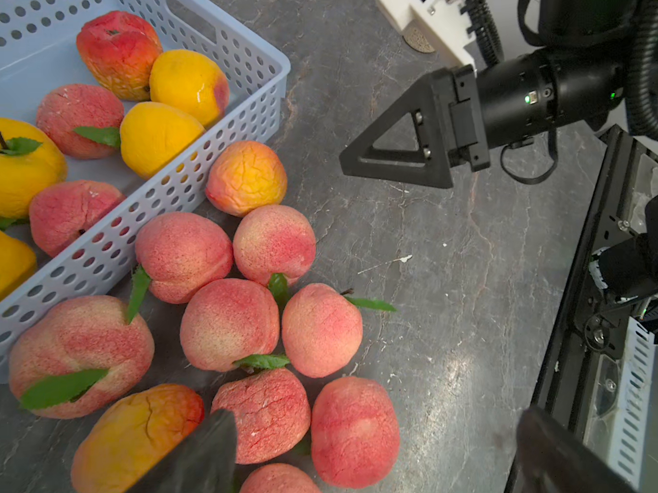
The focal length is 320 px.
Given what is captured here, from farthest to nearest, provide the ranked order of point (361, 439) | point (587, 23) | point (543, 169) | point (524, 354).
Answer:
point (543, 169) → point (524, 354) → point (361, 439) → point (587, 23)

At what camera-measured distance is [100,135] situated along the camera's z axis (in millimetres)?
299

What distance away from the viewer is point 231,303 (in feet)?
0.81

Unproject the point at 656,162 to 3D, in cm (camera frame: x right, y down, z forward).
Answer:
(58.1, -14.0, 48.5)

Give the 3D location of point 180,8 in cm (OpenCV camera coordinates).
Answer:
(-16.8, -25.9, 39.6)

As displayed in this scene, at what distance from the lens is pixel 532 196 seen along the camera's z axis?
1.372 ft

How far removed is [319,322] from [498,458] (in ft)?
0.72

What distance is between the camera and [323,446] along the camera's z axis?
0.23 m

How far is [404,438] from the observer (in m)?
0.29

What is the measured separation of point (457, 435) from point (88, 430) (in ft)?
0.99

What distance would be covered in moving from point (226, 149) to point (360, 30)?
327 millimetres

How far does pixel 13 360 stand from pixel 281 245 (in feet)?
0.56

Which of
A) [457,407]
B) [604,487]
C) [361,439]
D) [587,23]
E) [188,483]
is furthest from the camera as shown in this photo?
[457,407]

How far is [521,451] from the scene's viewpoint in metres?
0.09

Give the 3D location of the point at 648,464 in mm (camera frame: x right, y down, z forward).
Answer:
(343, 220, 300)

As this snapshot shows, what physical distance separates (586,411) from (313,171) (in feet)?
1.29

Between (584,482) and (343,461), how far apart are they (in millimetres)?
191

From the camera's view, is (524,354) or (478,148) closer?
(478,148)

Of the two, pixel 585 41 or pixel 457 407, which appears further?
pixel 457 407

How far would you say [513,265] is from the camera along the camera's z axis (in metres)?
0.37

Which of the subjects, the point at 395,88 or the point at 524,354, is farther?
the point at 395,88

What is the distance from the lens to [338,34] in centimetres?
47.7

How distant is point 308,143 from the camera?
1.295 feet
